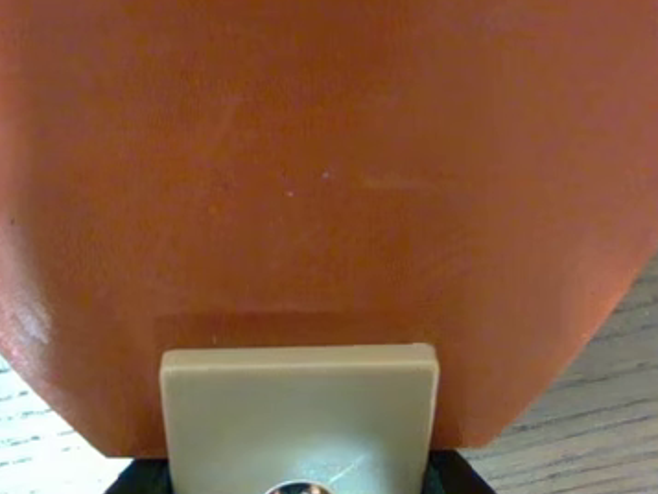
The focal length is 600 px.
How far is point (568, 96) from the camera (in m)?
0.07
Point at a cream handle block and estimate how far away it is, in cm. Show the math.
Pixel: (314, 413)
Endpoints: (172, 474), (425, 468)
Apparent size = sqrt((425 - 172)^2 + (474 - 468)^2) = 253 px
True size ≈ 3.3 cm
Depth = focal length * true size / apparent size = 600 * 3.3 / 253 = 7.8 cm
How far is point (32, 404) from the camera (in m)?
0.09
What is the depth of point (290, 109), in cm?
6.5
